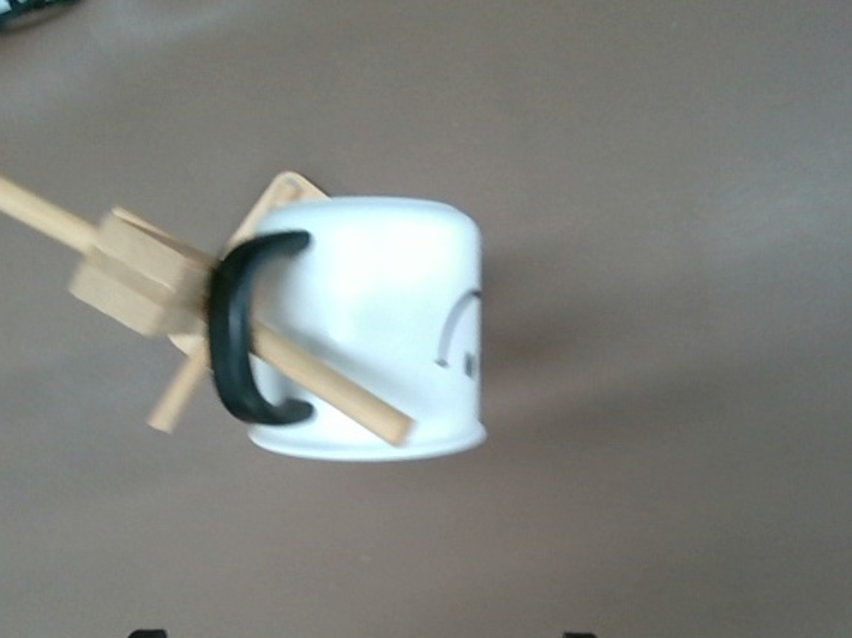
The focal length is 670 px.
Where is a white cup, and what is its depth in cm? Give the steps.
Location: (378, 297)
Opposite edges: (359, 197), (366, 459)
Size in pixels = √((366 - 359)² + (459 - 197)²) = 262 px
Real size ≈ 9.2 cm
Depth = focal length · real size / size in pixels = 670 · 9.2 / 262 = 23.5 cm
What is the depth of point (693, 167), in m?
0.505
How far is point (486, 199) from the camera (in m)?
0.509
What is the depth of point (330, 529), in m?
0.539
